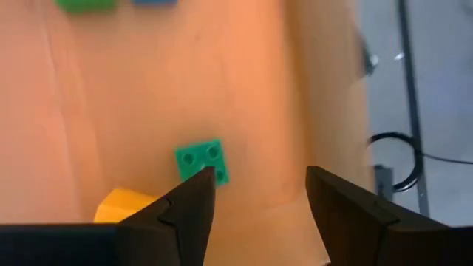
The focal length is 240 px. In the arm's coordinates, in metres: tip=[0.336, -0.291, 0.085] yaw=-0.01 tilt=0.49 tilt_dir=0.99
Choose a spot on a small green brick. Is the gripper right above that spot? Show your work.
Small green brick: pixel (199, 155)
Spot straight below the gripper: (225, 163)
Gap right in the picture ~ -0.022 m
Gap up in the picture ~ 0.008 m
Picture right, in the arm's axes = (cos(yaw), sin(yaw)) = (cos(-0.01), sin(-0.01)) = (1.000, -0.010)
Picture up, in the arm's axes = (-sin(yaw), cos(yaw)) = (0.010, 1.000)
Move = gap right * picture right + gap up * picture up = -0.022 * (1.000, -0.010) + 0.008 * (0.010, 1.000) = (-0.022, 0.008) m
Target = tip + move = (0.336, -0.291) + (-0.022, 0.008) = (0.314, -0.283) m
Distance to move = sqrt((-0.022)**2 + 0.008**2) = 0.023 m
Lined up (within 0.02 m)? 0.023 >= 0.02, so no
